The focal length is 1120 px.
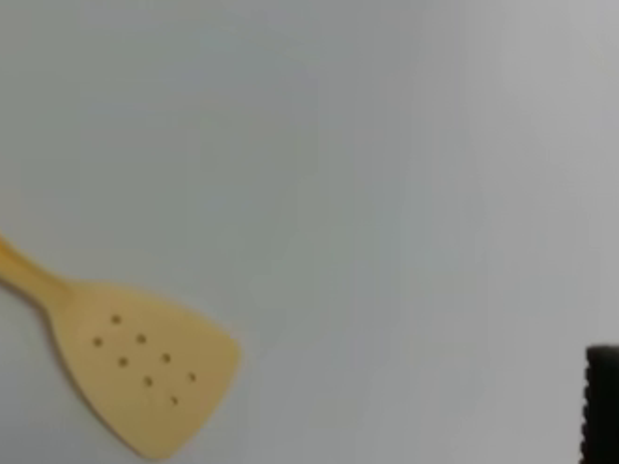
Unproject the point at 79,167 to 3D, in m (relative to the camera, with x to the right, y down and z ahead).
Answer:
(-0.084, -0.024, 0.406)

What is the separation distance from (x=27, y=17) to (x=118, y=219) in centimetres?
10.5

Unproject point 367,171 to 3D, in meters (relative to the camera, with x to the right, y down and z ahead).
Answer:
(0.020, -0.022, 0.404)

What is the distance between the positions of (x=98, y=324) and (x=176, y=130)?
0.292ft

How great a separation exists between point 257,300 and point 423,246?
0.06m

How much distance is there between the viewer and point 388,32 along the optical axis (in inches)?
17.19

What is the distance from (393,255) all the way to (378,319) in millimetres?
25

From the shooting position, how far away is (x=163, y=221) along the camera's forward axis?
0.39 m

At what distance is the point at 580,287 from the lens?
38.1 cm

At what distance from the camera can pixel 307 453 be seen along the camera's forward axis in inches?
13.81

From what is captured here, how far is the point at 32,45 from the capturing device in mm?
435

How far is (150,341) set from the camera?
1.183 feet

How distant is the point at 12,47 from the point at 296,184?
5.10 inches

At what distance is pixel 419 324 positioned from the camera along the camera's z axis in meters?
0.37

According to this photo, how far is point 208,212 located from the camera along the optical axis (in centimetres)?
39.6

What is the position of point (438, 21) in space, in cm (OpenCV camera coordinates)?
(4.9, -8.0, 43.9)

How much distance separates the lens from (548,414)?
358 millimetres

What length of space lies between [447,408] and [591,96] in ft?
0.44
